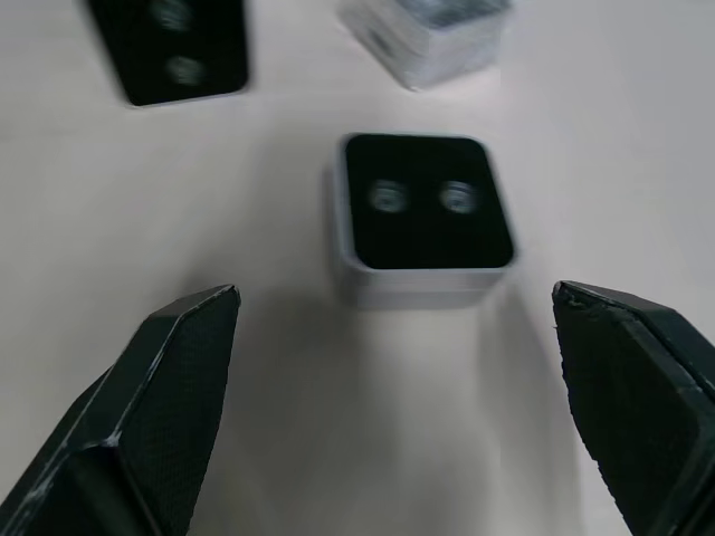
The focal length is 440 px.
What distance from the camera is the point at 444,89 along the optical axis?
0.173 meters

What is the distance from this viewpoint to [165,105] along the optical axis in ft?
0.471

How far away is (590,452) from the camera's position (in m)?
0.082

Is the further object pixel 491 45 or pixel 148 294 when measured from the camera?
pixel 491 45

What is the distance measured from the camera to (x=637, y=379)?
0.068m

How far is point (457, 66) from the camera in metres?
0.168

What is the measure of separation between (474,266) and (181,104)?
10.9cm

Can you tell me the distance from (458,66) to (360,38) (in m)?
0.041

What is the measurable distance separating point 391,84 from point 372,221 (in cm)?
8.7

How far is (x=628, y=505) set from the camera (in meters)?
0.071

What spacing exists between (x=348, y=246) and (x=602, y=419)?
0.061 meters

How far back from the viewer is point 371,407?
11.0 centimetres

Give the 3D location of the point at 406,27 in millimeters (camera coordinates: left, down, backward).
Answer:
(-20, -84, -153)

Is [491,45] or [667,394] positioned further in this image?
[491,45]

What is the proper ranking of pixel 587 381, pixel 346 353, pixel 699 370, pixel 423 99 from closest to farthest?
pixel 699 370 → pixel 587 381 → pixel 346 353 → pixel 423 99

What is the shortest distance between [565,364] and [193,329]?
0.076m

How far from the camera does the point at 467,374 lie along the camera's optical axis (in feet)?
0.385

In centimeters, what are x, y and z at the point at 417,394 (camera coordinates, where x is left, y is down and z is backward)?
(-1.7, 3.3, -11.3)

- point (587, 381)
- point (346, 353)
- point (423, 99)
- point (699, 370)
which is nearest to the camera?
point (699, 370)

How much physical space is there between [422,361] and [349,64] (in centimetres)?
11.8

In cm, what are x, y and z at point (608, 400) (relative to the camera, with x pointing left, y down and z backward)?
(-4.5, 2.3, -7.6)

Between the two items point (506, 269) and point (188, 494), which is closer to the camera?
point (188, 494)

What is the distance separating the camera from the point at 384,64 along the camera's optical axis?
6.67 inches
